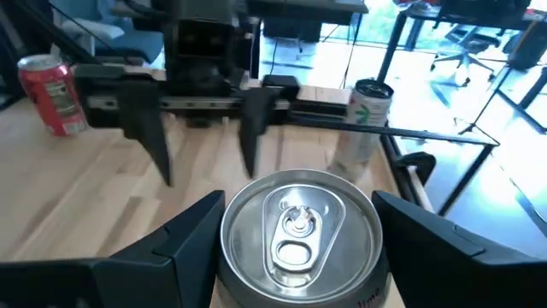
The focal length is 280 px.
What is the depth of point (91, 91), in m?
0.210
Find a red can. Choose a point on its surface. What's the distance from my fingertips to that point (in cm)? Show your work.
Where the fingertips would meet: pixel (305, 202), depth ≈ 10.9 cm
Red can: pixel (46, 77), depth ≈ 41.0 cm
Ahead = object depth − fingertip depth = 41.0 − 10.9 = 30.1 cm
Right of the fingertips ≈ -35.8 cm
Down from the fingertips ≈ -13.4 cm
Distance = √(ahead² + right² + down²) = √(30.1² + (-35.8)² + (-13.4)²) = 48.7 cm
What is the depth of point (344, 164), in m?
0.438
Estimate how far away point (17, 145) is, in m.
0.452
